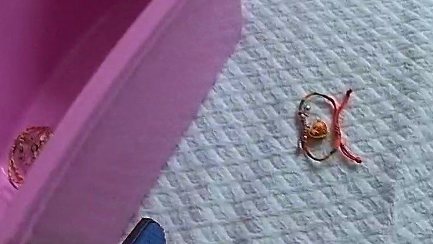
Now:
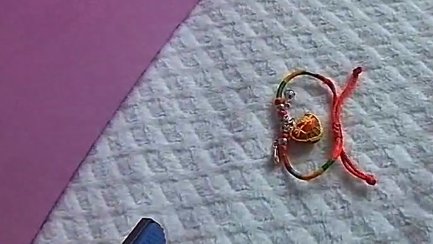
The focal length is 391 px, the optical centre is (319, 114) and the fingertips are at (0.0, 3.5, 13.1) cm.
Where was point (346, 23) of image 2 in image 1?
[341, 58]
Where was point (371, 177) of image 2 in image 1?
[358, 158]
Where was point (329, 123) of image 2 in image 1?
[332, 126]
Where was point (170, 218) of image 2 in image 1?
[235, 187]
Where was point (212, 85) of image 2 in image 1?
[255, 102]
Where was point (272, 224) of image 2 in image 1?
[300, 188]
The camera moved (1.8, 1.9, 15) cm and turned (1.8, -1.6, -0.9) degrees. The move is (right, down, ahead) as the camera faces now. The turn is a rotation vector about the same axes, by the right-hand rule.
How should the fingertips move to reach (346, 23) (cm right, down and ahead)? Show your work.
Same point in image 1: (341, 58)
Lens distortion: small
Corrected for the turn = (341, 58) rotated by (-1.8, 1.6, 0.9) degrees = (353, 71)
Disparity in y = 71 - 23 = 48 px
Pixels from centre = 71 - 114 = -43 px
Depth = (focal length × move down - pixels from centre × move ahead) / disparity = (391 × 1.9 - (-43) × 15) / 48 = (742.9 - (-645)) / 48 = 1387.9 / 48 = 28.9 cm
Right of the camera = (x - centre x) × depth / focal length = (346 - 319) × 28.9 / 391 = 2.0 cm
Down from the camera = (y - centre y) × depth / focal length = (23 - 114) × 28.9 / 391 = -6.7 cm
From the fingertips = (right, down, depth) - fingertips = (2.0, -6.7, 28.9) - (0.0, 3.5, 13.1) = (2.0, -10.2, 15.8) cm
Between the fingers? no
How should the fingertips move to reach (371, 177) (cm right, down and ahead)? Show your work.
Same point in image 1: (358, 158)
Lens distortion: small
Corrected for the turn = (358, 158) rotated by (-1.8, 1.6, 0.9) degrees = (368, 171)
Disparity in y = 171 - 177 = -6 px, too small to triangulate
Depth ≈ 22.2 cm
Right of the camera = (x - centre x) × depth / focal length = (371 - 319) × 22.2 / 391 = 3.0 cm
Down from the camera = (y - centre y) × depth / focal length = (177 - 114) × 22.2 / 391 = 3.6 cm
From the fingertips = (right, down, depth) - fingertips = (3.0, 3.6, 22.2) - (0.0, 3.5, 13.1) = (3.0, 0.1, 9.1) cm
Between the fingers? no
